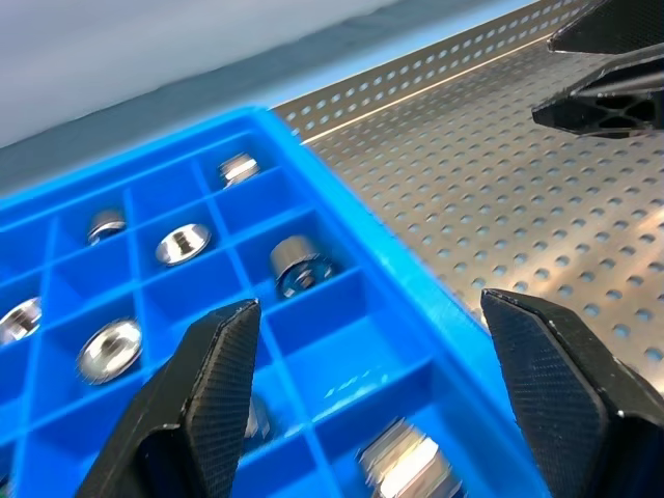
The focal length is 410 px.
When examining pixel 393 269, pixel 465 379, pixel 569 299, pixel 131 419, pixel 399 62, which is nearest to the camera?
pixel 131 419

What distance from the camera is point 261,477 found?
0.14 metres

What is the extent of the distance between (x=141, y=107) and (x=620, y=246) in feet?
1.64

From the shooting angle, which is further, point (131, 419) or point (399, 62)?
point (399, 62)

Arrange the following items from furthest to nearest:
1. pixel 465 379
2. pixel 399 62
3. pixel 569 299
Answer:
pixel 399 62, pixel 569 299, pixel 465 379

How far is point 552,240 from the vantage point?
0.812 ft

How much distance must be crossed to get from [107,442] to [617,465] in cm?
7.8

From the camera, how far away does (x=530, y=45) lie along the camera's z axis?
45.2cm

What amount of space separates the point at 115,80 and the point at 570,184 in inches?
18.78

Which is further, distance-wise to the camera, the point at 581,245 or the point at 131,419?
the point at 581,245

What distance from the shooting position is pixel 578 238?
0.803ft

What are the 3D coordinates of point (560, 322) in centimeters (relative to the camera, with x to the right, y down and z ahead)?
(4.4, 1.3, 7.8)

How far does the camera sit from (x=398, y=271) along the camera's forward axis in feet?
0.55

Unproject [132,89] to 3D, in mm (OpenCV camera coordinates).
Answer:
(-238, -194, 480)

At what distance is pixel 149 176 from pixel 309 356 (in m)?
0.17

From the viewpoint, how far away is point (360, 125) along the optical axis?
0.40m

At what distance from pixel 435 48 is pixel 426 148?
0.448 ft

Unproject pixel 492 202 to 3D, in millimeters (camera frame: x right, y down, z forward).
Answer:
(110, -34, 282)

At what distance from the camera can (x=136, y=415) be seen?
0.06 metres

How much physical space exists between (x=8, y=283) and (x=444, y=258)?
256mm

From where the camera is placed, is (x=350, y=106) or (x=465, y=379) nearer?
(x=465, y=379)

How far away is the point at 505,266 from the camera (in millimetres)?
239

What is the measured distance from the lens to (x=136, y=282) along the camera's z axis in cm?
21.2
